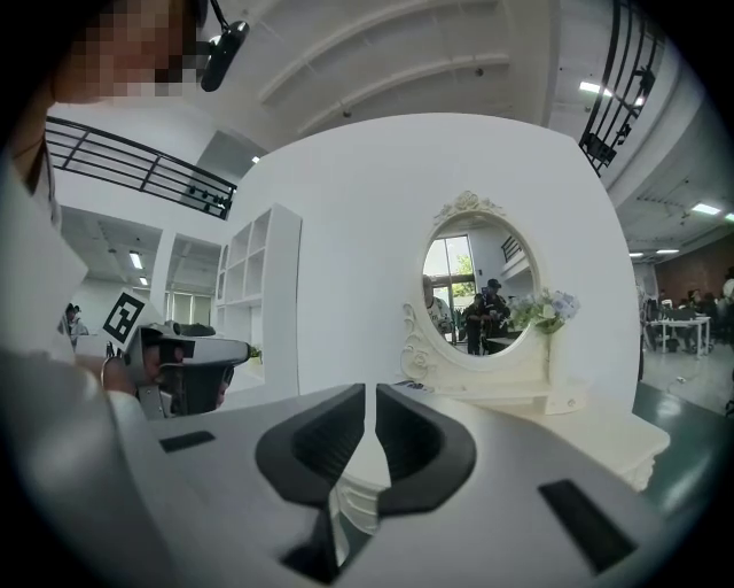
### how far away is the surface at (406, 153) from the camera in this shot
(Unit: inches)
The surface at (406, 153) sits about 33.5 inches away.

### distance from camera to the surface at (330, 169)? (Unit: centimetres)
It's 115.8 centimetres away.

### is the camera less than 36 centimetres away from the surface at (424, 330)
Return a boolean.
false

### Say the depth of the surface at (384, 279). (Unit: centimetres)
84.5 centimetres.

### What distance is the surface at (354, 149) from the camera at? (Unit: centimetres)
That's 106.4 centimetres.

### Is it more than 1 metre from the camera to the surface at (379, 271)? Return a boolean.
false

